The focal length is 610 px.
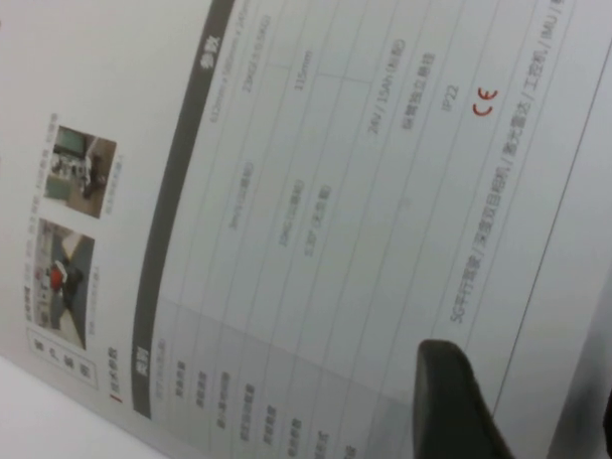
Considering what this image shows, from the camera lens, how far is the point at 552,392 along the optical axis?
148mm

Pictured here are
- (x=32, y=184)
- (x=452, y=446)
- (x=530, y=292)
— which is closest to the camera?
(x=452, y=446)

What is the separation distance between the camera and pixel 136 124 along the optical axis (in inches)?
7.09

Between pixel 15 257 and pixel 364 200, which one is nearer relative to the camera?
pixel 364 200

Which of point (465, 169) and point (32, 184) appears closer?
point (465, 169)

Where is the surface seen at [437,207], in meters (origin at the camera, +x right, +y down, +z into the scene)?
(0.031, -0.005, 0.142)

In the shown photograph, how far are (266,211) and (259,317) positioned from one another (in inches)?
1.12

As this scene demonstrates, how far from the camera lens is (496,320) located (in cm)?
14.6

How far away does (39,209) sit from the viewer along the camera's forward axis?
0.20 meters

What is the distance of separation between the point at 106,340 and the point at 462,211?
11.8 centimetres

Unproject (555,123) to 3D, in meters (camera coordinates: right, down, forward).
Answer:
(0.054, -0.023, 0.134)

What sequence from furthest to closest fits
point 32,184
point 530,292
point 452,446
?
1. point 32,184
2. point 530,292
3. point 452,446

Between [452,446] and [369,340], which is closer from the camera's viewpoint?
[452,446]

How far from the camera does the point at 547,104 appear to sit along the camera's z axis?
135 millimetres

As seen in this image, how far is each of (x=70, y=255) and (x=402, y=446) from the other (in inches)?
4.58

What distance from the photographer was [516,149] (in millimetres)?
137

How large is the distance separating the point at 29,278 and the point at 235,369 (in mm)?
85

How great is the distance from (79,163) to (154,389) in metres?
0.07

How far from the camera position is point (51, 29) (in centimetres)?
19.8

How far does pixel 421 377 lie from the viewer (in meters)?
0.10

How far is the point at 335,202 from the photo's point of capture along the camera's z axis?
5.99 inches

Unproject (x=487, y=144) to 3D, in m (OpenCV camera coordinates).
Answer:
(0.041, -0.019, 0.139)

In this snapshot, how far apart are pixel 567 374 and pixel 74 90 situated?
0.531ft
